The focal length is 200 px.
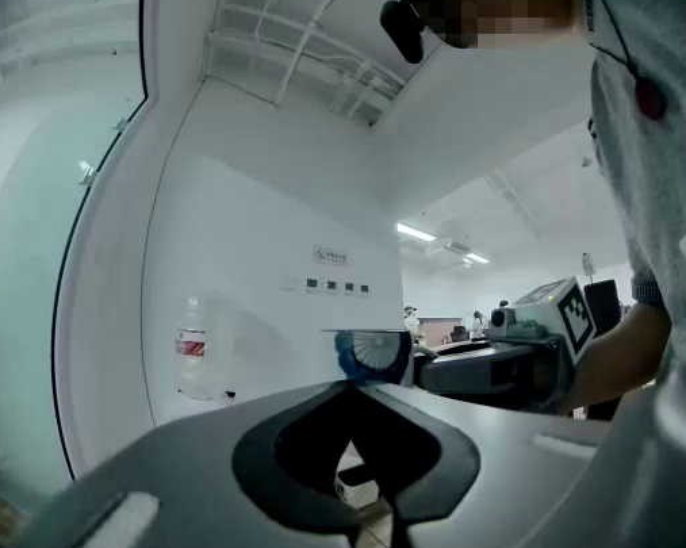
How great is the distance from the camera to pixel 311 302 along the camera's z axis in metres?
1.218

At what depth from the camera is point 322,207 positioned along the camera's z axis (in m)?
1.443

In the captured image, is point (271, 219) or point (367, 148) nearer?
point (271, 219)

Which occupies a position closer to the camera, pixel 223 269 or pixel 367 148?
pixel 223 269

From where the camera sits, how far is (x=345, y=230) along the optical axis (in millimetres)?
1493

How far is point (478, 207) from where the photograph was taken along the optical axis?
3.537 metres

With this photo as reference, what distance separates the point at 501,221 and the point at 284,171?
15.314 feet

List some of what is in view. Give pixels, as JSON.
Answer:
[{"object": "cup", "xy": [371, 355]}]

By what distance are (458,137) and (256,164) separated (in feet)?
4.788

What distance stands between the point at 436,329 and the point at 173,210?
4.962 meters

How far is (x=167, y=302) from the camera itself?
823mm

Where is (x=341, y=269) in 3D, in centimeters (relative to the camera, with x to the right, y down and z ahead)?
(-1.0, -2.8, 138.6)

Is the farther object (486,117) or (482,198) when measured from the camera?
(482,198)

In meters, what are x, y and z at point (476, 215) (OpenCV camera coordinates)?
(2.827, -1.271, 3.773)

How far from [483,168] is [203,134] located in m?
1.891

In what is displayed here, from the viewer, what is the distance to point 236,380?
35.04 inches

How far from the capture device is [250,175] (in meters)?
1.223

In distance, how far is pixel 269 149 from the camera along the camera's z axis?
1348mm
